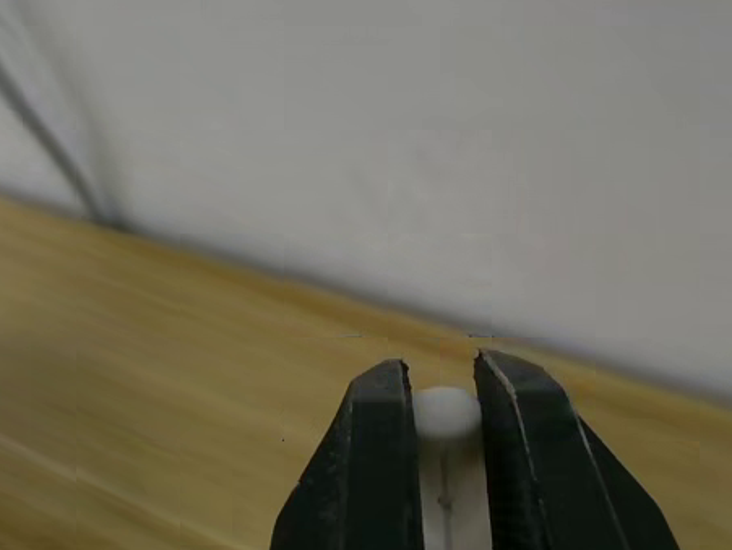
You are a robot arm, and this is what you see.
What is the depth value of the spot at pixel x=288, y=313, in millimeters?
approx. 249 millimeters
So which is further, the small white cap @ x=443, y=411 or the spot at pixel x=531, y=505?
the small white cap @ x=443, y=411
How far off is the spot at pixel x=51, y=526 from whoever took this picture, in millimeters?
approx. 200 millimeters
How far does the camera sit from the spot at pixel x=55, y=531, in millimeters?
approx. 198 millimeters
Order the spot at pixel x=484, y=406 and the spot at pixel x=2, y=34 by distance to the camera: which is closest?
the spot at pixel x=484, y=406
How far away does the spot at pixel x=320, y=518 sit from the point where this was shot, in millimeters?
approx. 64 millimeters
